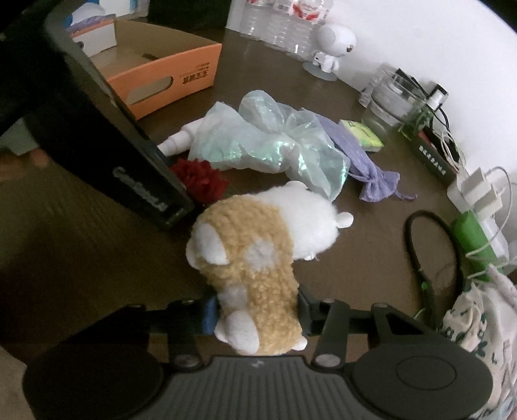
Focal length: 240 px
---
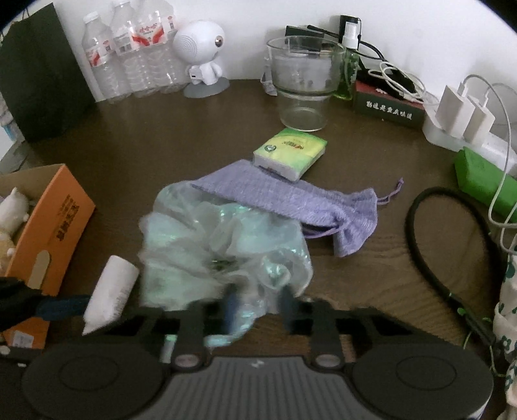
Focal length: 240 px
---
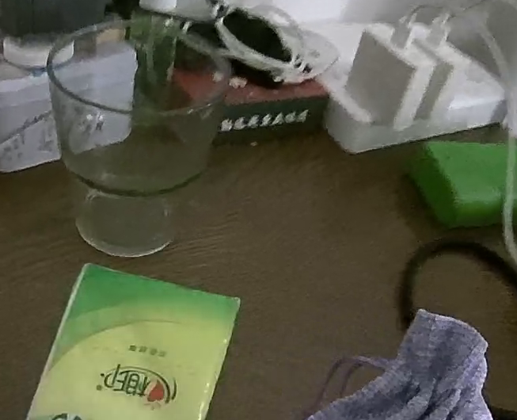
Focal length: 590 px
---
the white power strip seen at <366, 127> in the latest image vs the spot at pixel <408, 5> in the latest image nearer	The white power strip seen at <366, 127> in the latest image.
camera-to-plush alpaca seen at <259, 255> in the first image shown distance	11.9 cm.
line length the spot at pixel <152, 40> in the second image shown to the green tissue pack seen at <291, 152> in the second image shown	31.5 cm.
